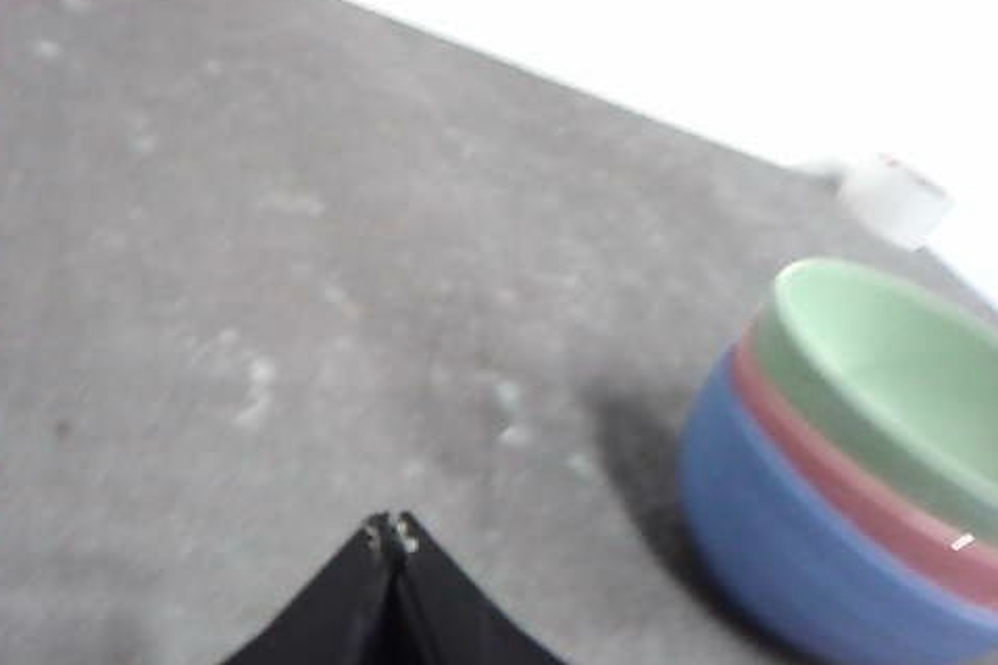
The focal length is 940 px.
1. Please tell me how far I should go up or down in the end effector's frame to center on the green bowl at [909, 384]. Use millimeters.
Shift 85 millimeters down.
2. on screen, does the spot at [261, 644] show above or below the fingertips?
In the photo, the spot at [261, 644] is below the fingertips.
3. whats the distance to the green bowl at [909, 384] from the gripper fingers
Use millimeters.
Around 358 millimeters to the green bowl at [909, 384].
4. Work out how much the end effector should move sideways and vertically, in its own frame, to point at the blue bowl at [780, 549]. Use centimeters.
It's 13.6 centimeters right and 10.8 centimeters down in the gripper's frame.
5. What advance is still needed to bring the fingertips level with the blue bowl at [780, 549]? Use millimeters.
It's 172 millimeters.
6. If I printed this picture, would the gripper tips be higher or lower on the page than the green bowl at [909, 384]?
In the picture, the gripper tips appear lower than the green bowl at [909, 384].
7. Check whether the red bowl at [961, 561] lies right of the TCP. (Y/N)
Y.
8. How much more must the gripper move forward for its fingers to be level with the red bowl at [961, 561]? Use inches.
Around 5.6 inches to go.
